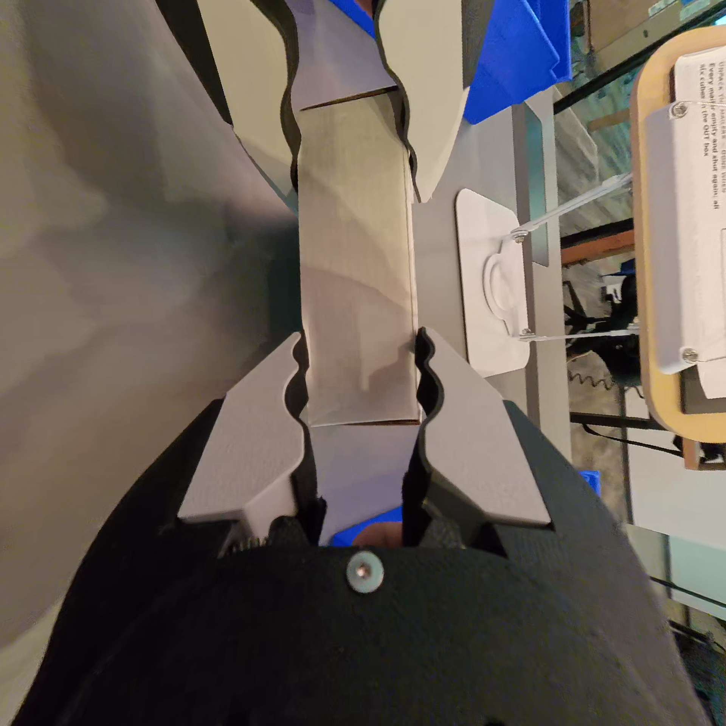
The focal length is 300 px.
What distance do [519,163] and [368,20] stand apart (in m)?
0.318

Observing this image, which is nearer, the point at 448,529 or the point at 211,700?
the point at 211,700

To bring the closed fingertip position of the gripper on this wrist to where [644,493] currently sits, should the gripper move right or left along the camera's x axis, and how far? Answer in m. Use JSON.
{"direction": "right", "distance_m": 3.349}

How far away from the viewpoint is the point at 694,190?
249 mm

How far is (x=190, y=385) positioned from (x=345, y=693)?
168 mm

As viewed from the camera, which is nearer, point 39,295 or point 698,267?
point 39,295

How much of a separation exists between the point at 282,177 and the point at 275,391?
0.112 metres

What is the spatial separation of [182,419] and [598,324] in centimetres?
254.9

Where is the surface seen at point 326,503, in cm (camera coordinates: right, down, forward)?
(-2.7, 10.5, 22.9)

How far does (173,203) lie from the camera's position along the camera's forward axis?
0.171m

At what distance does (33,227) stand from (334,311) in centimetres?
13.9

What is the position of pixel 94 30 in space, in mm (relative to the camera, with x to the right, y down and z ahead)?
(-133, -165, 151)

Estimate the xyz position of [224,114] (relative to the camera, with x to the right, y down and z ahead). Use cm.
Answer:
(-5.6, -10.1, 12.3)

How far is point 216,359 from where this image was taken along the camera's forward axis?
183 mm

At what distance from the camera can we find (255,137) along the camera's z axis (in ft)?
0.431

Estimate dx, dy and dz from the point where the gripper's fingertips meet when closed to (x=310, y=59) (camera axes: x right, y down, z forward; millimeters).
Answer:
(-41, -216, 79)

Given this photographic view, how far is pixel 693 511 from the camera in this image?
130.27 inches

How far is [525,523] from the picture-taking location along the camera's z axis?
0.199 ft

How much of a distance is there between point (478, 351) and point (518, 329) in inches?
4.31

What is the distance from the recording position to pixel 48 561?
13.5 centimetres

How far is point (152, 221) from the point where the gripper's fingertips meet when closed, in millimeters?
130

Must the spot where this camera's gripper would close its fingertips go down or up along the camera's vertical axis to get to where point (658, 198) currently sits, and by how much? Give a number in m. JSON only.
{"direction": "up", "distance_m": 0.120}

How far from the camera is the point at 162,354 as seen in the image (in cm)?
16.5

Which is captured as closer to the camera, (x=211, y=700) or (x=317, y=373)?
(x=211, y=700)

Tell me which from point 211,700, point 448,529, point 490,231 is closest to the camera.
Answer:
point 211,700

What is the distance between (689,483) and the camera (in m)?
3.318

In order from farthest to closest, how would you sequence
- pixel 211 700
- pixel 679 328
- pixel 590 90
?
pixel 590 90 → pixel 679 328 → pixel 211 700
